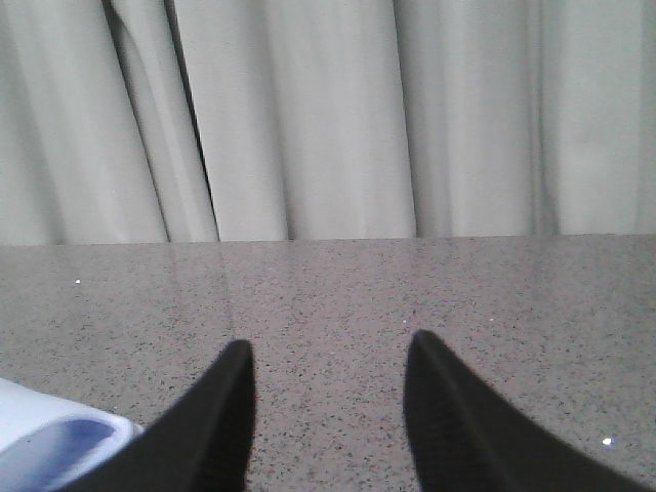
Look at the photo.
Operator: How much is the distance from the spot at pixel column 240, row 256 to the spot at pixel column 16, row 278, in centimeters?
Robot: Between the spot at pixel column 240, row 256 and the spot at pixel column 16, row 278, the distance is 28.0 cm.
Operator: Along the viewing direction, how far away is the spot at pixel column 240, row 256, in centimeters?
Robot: Along the camera's viewing axis, the spot at pixel column 240, row 256 is 62.8 cm out.
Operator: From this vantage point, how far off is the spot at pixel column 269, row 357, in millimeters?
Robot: The spot at pixel column 269, row 357 lies at roughly 412 mm from the camera.
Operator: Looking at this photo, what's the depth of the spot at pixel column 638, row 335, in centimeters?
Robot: The camera sees the spot at pixel column 638, row 335 at a depth of 39.2 cm.
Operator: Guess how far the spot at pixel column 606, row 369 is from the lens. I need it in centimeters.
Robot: The distance from the camera to the spot at pixel column 606, row 369 is 35.7 cm.
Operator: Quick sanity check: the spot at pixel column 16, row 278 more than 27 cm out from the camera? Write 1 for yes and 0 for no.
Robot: 1
